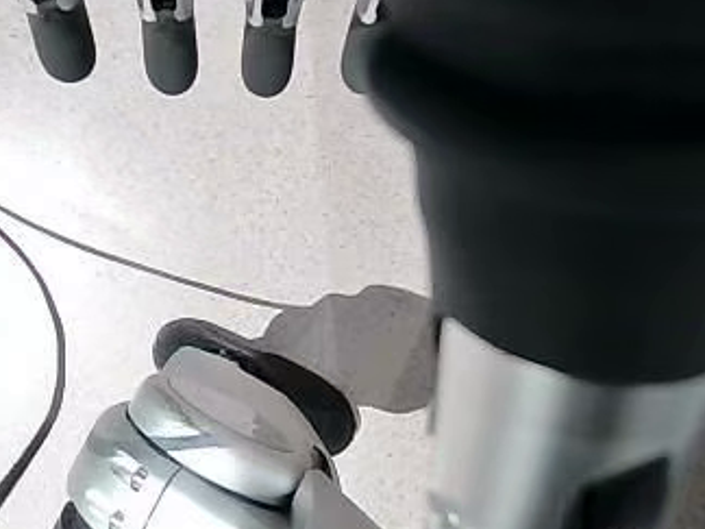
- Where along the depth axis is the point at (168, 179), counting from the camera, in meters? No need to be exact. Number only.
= 0.60
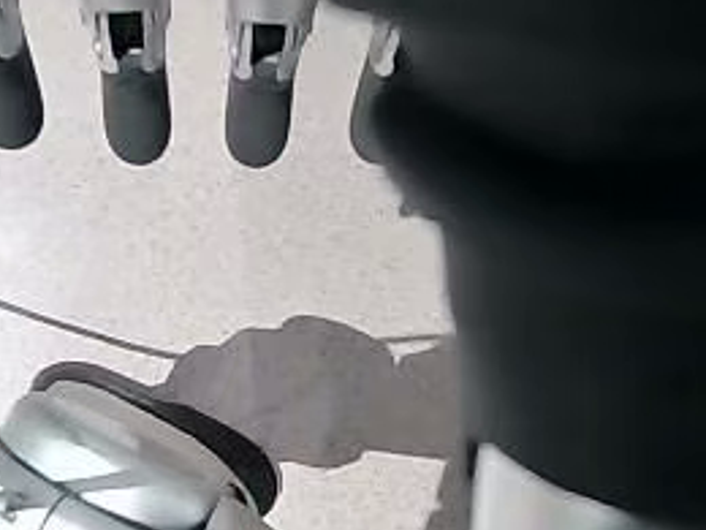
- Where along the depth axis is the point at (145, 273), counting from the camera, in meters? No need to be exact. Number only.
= 0.61
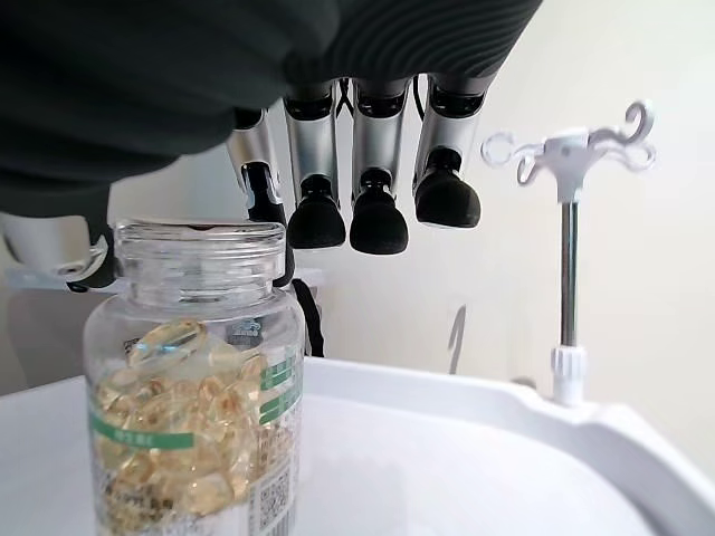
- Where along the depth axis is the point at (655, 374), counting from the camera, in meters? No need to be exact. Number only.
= 0.51
